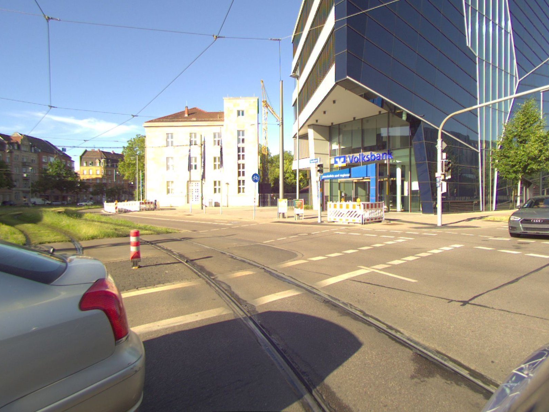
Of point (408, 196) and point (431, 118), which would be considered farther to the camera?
point (408, 196)

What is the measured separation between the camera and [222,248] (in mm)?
9880

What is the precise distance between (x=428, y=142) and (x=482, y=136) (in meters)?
8.41

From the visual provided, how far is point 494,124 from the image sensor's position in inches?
1225

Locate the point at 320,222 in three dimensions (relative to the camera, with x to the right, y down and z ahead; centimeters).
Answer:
(231, 81, 1763)

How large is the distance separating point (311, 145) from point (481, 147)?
1428 cm

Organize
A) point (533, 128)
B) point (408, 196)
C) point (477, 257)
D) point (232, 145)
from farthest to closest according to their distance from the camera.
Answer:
point (232, 145) > point (408, 196) > point (533, 128) > point (477, 257)

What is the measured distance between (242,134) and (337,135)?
18717 mm

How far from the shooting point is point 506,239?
35.6ft

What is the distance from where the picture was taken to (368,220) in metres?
19.7

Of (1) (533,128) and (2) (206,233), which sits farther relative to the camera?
(1) (533,128)

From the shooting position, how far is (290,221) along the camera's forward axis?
19.0m

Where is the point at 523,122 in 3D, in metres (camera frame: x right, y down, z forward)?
(15.31, -4.99, 22.14)

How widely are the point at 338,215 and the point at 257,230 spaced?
531 centimetres

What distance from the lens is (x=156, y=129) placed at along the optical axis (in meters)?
50.2

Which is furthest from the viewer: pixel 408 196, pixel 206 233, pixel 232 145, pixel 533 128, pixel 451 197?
pixel 232 145

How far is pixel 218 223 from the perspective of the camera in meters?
19.3

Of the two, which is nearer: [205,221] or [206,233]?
[206,233]

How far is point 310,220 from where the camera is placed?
62.4 ft

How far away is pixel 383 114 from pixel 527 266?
26.2 metres

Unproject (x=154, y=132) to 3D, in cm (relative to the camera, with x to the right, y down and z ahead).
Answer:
(-1816, -1069, 5023)

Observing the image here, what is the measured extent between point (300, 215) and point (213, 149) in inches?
1243

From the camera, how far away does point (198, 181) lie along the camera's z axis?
167 ft
